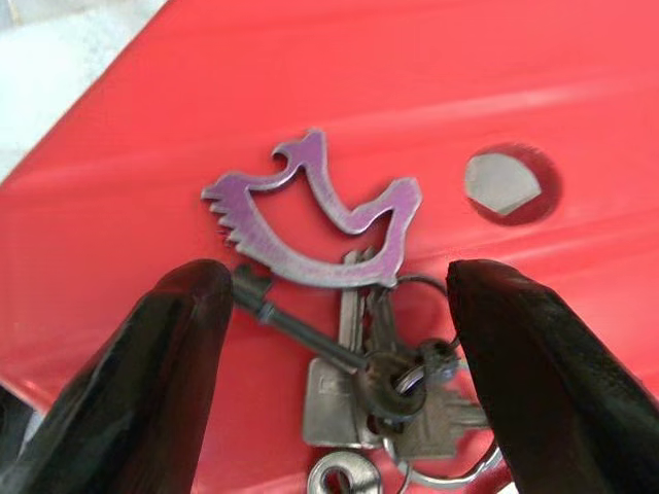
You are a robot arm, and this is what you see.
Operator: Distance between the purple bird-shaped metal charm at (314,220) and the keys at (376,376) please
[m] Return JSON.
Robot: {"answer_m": 0.046}
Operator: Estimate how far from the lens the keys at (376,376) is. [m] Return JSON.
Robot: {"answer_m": 0.102}
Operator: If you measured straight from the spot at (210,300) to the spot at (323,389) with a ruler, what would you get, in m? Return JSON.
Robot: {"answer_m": 0.044}
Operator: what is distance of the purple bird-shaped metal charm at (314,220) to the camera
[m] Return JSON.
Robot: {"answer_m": 0.119}
